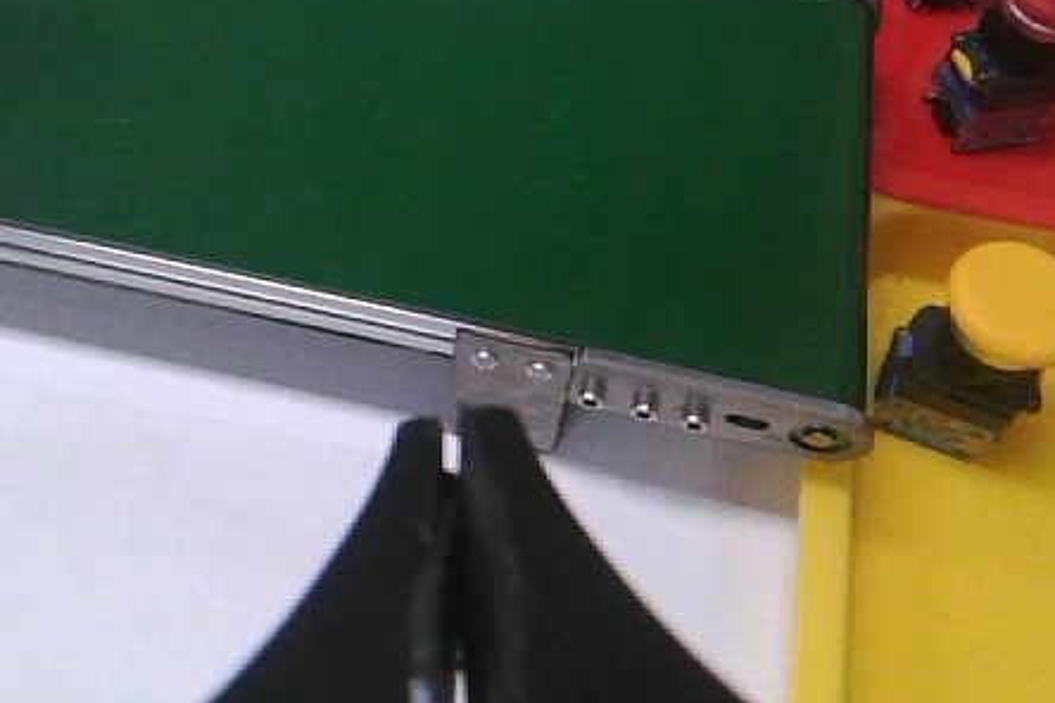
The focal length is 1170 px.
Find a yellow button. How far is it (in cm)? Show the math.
Position in the image: (1018, 302)
Endpoints: (1019, 243), (1019, 369)
Size in pixels = 369 − 243 = 126 px
Real size ≈ 3.6 cm
Depth = focal length × real size ÷ size in pixels = 1170 × 3.6 ÷ 126 = 33.4 cm
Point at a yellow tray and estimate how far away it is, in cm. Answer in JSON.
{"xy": [1008, 611], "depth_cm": 34.6}
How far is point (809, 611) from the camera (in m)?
0.326
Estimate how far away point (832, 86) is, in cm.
36.7
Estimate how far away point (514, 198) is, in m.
0.341
